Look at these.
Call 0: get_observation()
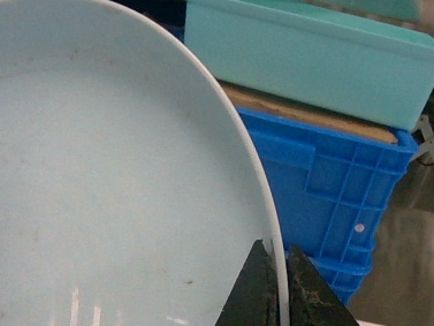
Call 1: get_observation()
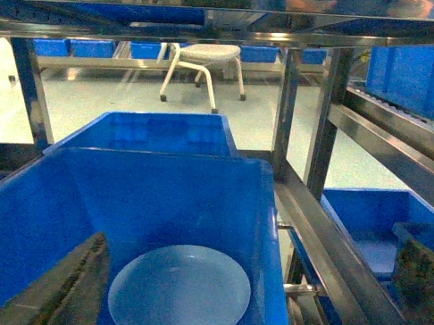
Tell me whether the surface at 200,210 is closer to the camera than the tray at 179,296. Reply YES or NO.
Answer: NO
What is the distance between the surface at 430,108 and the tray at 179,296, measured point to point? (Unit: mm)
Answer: 601
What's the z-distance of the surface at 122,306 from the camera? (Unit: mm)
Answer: 461
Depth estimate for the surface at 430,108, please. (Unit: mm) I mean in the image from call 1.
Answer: 707
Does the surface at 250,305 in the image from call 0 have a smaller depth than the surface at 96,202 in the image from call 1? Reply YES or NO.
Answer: YES
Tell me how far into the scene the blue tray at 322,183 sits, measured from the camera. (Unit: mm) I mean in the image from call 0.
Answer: 509
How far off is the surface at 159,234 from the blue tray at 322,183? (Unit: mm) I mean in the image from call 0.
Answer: 409
